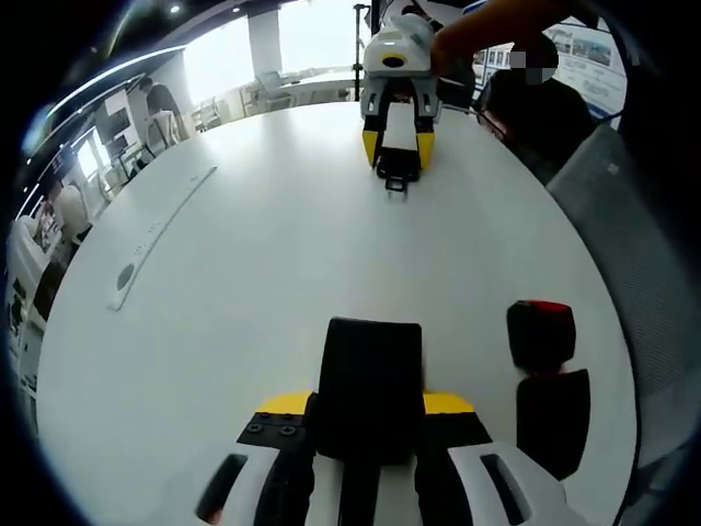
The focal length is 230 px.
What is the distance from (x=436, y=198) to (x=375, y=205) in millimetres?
71

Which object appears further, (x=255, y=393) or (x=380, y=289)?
(x=380, y=289)

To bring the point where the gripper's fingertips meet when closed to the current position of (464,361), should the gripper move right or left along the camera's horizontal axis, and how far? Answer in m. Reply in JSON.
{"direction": "right", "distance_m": 0.065}

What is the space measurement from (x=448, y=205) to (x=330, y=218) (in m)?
0.13

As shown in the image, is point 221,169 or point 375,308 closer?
point 375,308

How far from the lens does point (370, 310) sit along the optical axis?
0.527ft

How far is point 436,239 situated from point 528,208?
16.3cm

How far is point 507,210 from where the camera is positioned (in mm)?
229

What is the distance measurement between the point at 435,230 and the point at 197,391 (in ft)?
0.79

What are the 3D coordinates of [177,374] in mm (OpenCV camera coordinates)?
(-144, 74, 129)

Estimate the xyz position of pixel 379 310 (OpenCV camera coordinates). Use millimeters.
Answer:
(12, 21, 161)

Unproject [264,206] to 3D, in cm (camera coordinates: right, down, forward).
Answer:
(-11.1, -8.4, 23.9)

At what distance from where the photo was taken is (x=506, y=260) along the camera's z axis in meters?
0.18

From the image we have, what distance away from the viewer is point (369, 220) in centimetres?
21.6

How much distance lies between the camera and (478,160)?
30.8 centimetres

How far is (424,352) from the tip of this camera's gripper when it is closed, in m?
0.05

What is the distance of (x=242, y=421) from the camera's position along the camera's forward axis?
0.376ft

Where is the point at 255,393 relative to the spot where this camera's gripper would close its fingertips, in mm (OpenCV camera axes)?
(-72, 15, 11)

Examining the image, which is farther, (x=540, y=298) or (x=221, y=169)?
(x=221, y=169)

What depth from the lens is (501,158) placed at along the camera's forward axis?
0.33m

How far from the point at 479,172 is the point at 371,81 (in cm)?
19.6

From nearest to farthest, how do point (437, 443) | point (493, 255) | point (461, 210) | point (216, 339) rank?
point (437, 443)
point (216, 339)
point (493, 255)
point (461, 210)

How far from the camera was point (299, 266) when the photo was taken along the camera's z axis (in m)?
0.18

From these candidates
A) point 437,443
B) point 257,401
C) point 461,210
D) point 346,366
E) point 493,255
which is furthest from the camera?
point 461,210

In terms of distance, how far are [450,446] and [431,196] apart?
9.42 inches

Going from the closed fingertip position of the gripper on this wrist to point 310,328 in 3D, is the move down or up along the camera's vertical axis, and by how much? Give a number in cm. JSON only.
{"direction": "up", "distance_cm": 2.6}

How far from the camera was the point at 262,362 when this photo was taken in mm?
139
